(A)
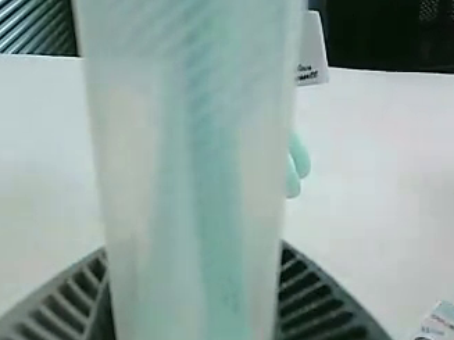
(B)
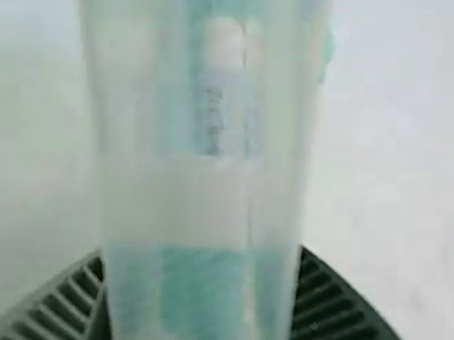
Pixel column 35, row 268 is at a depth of 250 mm.
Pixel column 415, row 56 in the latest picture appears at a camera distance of 324 mm.
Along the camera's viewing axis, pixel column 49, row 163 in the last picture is 288 mm out.
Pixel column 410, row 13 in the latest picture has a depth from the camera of 346 mm.
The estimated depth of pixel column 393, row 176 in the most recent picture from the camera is 276 mm.
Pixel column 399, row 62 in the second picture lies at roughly 322 mm from the camera.
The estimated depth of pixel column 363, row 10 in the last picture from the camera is 351 mm.
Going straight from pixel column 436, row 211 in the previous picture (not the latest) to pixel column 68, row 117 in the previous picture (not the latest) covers 229 mm.
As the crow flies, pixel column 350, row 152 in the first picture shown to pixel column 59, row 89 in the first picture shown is 208 mm.
